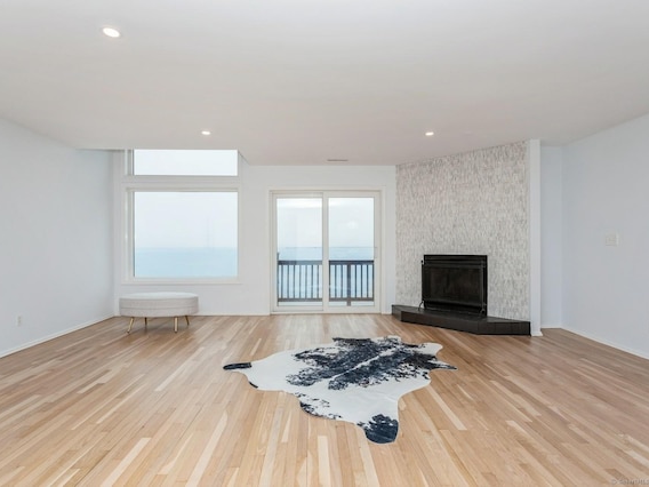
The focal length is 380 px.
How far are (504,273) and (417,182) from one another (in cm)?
187

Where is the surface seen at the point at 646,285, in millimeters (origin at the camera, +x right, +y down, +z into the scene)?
(3242, 420, 3897)

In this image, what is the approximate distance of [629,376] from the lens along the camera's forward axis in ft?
10.8

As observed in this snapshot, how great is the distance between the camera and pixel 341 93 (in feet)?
10.5

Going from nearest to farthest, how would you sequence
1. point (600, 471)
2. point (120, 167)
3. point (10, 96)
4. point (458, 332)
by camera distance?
point (600, 471)
point (10, 96)
point (458, 332)
point (120, 167)

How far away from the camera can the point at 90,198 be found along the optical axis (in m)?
5.46

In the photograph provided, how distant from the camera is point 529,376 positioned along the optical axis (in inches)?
129

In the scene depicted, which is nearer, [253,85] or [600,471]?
[600,471]

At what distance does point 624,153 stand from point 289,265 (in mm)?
4585

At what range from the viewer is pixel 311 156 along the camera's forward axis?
549 centimetres

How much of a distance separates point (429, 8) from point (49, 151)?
183 inches

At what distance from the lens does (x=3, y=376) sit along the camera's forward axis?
3.26 m

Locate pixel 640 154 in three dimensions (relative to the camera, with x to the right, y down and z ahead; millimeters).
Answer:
(3250, -911, 3977)

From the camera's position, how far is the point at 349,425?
2.38 meters

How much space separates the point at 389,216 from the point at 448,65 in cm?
360

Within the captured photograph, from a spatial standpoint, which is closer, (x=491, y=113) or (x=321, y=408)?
(x=321, y=408)

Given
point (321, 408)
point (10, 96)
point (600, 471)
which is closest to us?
point (600, 471)

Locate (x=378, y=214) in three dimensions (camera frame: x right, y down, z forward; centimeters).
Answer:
(89, -48, 631)

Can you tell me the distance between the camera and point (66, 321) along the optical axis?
194 inches

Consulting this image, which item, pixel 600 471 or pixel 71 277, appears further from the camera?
pixel 71 277

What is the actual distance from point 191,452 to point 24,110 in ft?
11.7

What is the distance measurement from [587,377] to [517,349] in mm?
910

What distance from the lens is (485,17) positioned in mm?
2136
